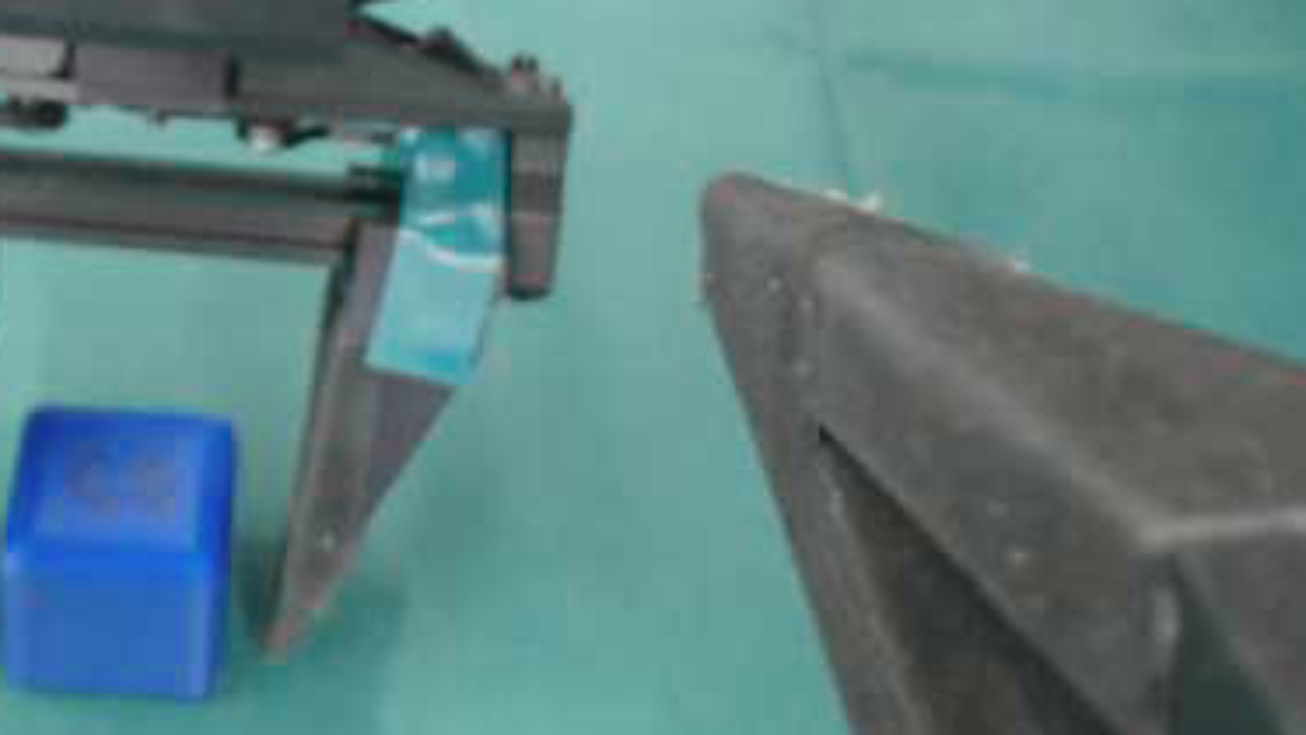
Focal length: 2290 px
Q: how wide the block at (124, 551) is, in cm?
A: 3.9
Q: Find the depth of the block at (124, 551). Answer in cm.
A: 38.8
